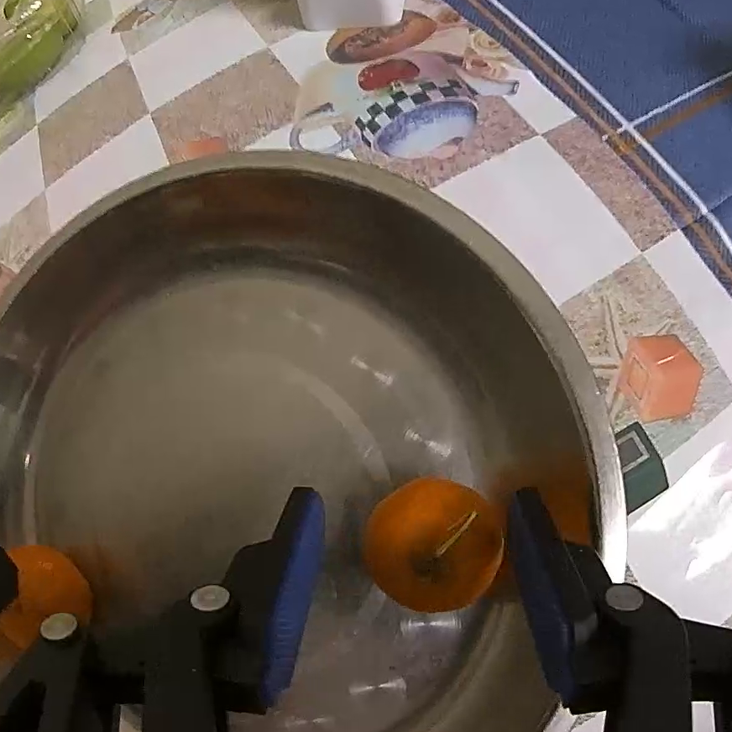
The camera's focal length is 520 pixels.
Question: How wide is the round orange fruit at pixel (430, 536) where the fingers would close on it?
Answer: 1.4 inches

Question: Estimate depth: the round orange fruit at pixel (430, 536).
Answer: 4.8 inches

Question: how far is it the round orange fruit at pixel (430, 536) to the shiny metal bowl at pixel (243, 328)
Answer: 3.9 inches

